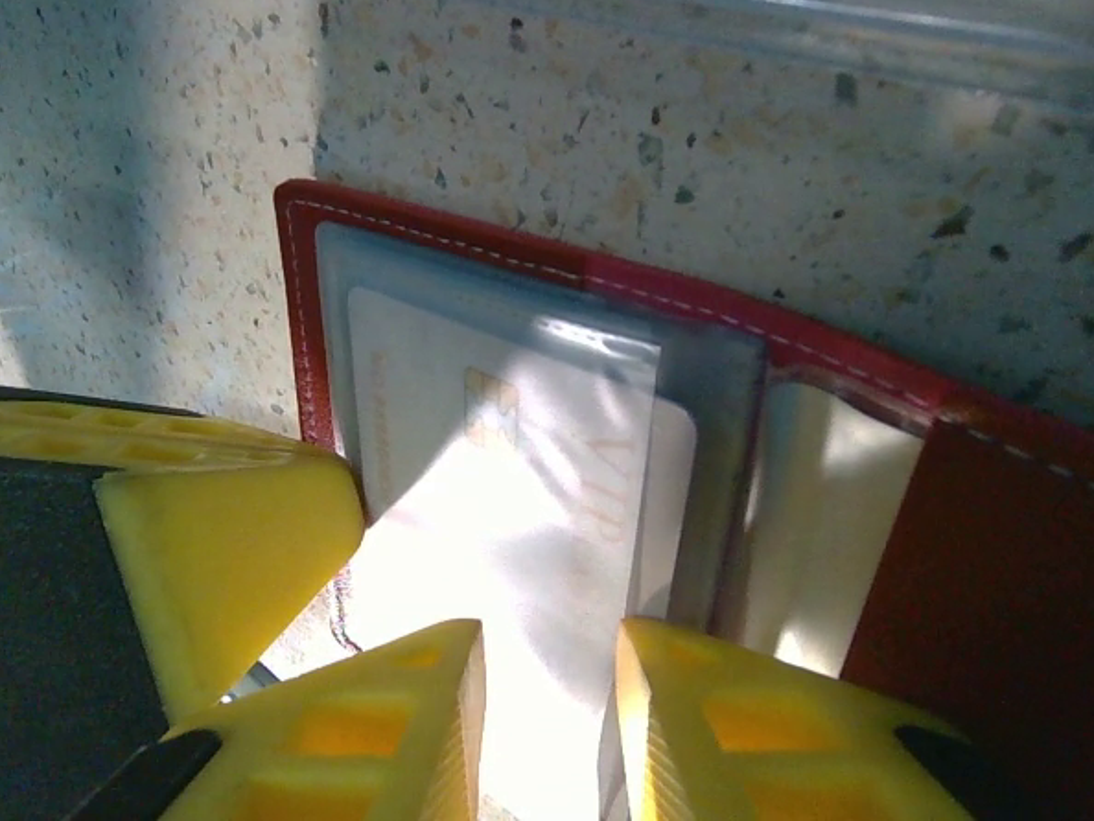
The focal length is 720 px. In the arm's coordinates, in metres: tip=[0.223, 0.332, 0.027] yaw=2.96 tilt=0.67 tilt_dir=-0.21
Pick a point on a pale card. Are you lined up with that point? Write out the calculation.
Pale card: at (501, 490)
Spot straight below the gripper: (577, 628)
Gap right in the picture ~ -0.013 m
Gap up in the picture ~ 0.017 m
Picture right, in the arm's axes = (cos(yaw), sin(yaw)) = (cos(2.96), sin(2.96)) = (-0.984, 0.181)
Picture up, in the arm's axes = (-sin(yaw), cos(yaw)) = (-0.181, -0.984)
Move = gap right * picture right + gap up * picture up = -0.013 * (-0.984, 0.181) + 0.017 * (-0.181, -0.984) = (0.010, -0.019) m
New position = tip + move = (0.223, 0.332) + (0.010, -0.019) = (0.233, 0.313) m
Distance to move = sqrt(0.010**2 + (-0.019)**2) = 0.021 m
Lined up (within 0.02 m)? 0.021 >= 0.02, so no
